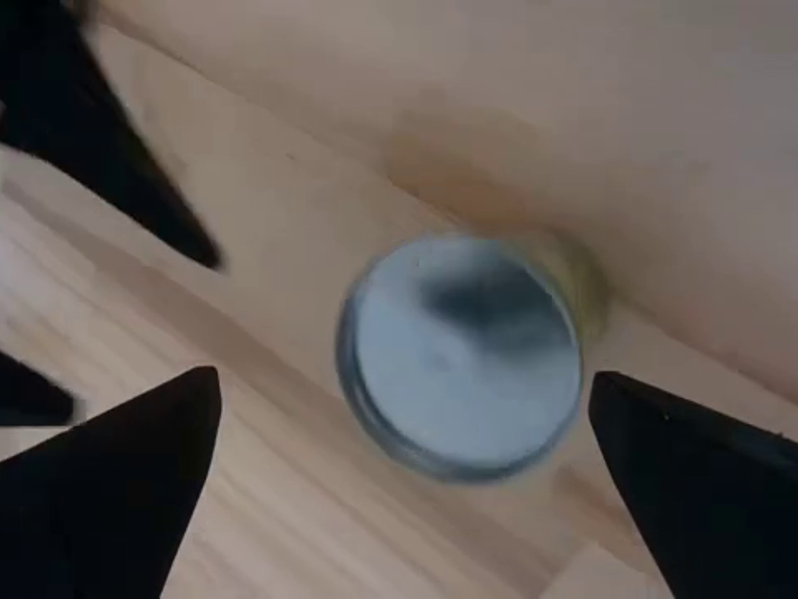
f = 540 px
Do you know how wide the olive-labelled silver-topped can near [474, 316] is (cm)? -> 6.7 centimeters
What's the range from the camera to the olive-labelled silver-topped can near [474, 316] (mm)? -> 141 millimeters
